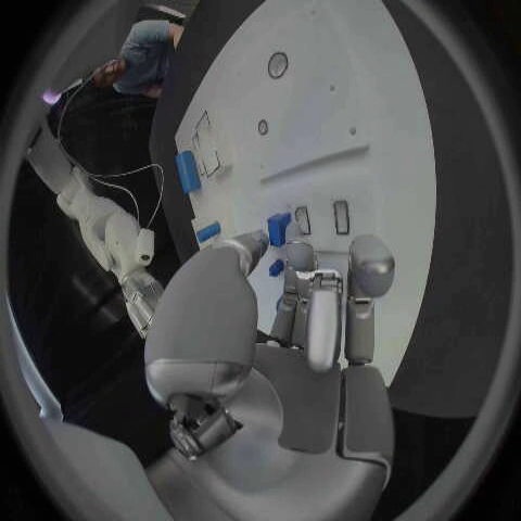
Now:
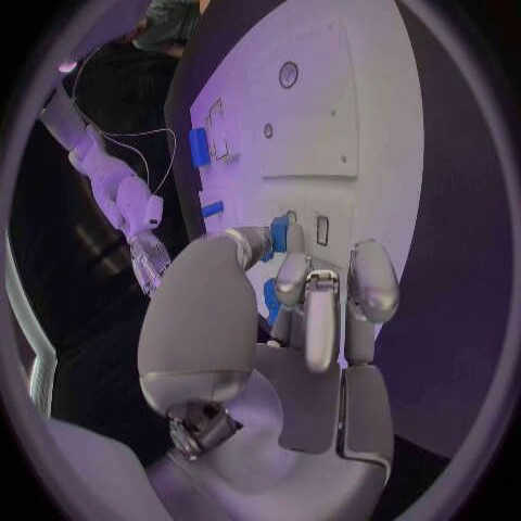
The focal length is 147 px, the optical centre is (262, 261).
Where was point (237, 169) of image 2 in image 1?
[231, 182]
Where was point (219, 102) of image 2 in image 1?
[206, 115]
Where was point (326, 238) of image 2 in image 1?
[347, 225]
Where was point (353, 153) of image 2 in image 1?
[360, 123]
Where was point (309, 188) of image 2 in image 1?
[317, 175]
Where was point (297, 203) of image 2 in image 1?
[306, 196]
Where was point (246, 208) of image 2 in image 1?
[246, 222]
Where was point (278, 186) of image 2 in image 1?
[280, 184]
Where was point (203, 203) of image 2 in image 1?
[197, 229]
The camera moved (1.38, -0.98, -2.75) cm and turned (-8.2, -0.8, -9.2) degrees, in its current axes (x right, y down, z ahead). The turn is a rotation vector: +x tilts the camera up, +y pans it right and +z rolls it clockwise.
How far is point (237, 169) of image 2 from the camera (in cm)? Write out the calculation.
Match in image 1: (231, 182)
Lens distortion: too large to triangulate
Estimated depth ≈ 20.3 cm
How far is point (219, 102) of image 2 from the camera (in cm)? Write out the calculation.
Match in image 1: (206, 115)
Lens distortion: too large to triangulate
Estimated depth ≈ 15.2 cm
